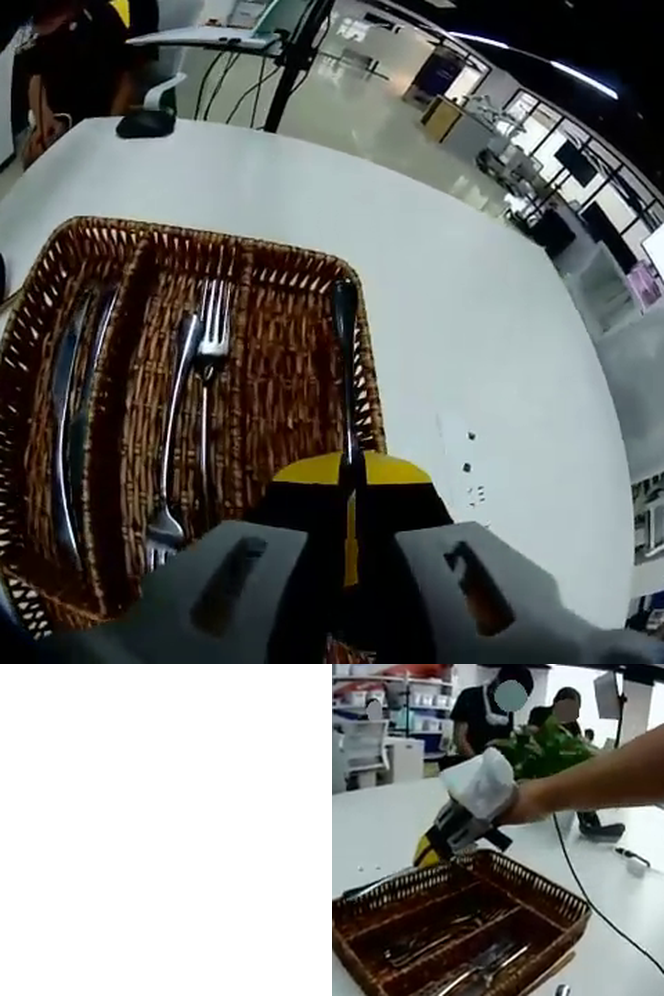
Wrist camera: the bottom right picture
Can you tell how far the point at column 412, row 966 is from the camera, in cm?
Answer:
30.2 cm from the camera.
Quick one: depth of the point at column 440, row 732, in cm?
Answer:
Maybe 533.6 cm.
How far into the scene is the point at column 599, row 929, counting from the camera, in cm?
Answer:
50.3 cm or so.
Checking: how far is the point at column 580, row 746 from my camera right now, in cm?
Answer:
It's roughly 80.7 cm from the lens.
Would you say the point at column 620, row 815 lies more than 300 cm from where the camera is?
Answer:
no
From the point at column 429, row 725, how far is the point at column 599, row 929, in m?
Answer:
About 5.448 m, straight-line.
